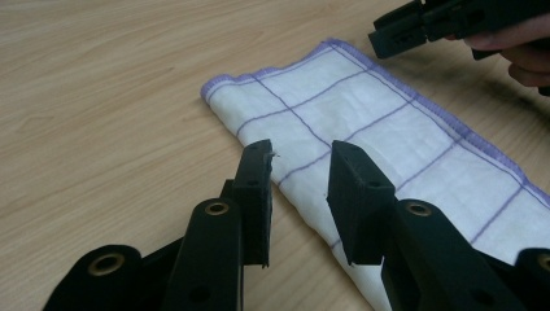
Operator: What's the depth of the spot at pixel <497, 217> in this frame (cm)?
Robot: approx. 16.8 cm
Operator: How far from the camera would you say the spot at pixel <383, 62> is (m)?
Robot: approx. 0.263 m
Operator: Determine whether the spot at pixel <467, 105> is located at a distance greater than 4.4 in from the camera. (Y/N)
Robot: Y
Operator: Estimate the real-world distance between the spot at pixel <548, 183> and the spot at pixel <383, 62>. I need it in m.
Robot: approx. 0.154 m
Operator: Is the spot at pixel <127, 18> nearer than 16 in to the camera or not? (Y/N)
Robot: Y
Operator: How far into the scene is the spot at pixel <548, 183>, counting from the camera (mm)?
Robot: approx. 191 mm
